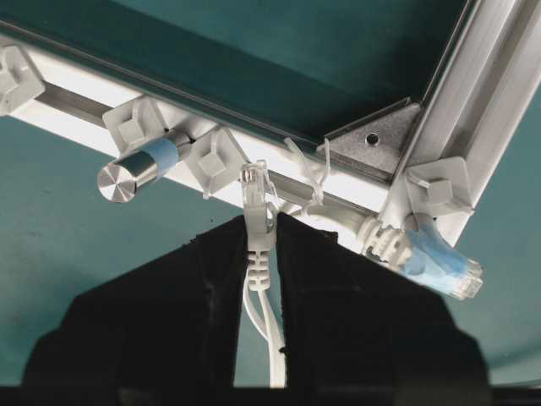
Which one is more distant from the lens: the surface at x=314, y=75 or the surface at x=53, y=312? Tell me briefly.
The surface at x=53, y=312 is the farther one.

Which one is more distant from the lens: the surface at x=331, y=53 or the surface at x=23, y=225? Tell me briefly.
The surface at x=23, y=225 is the farther one.

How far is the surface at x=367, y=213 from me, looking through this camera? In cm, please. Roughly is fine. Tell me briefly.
20 centimetres, roughly.

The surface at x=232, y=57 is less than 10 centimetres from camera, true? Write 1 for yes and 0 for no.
0

